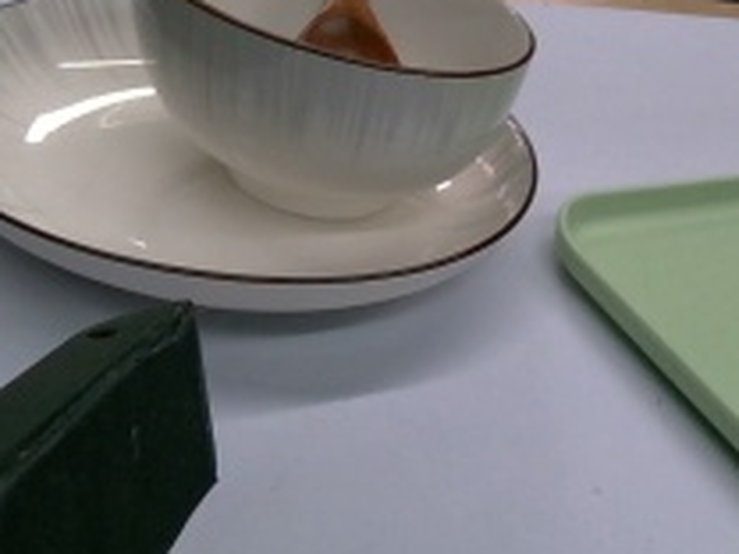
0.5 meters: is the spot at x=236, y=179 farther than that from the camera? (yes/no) no
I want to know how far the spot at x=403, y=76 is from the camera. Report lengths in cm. Roughly 19.2 centimeters from the viewpoint.
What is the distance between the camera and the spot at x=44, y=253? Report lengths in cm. About 20.1 centimeters from the camera.
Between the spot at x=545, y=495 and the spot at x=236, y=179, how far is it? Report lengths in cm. Just about 14.0 centimeters.
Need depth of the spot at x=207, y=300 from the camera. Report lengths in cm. About 19.5 centimeters from the camera.
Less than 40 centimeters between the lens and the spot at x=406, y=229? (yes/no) yes
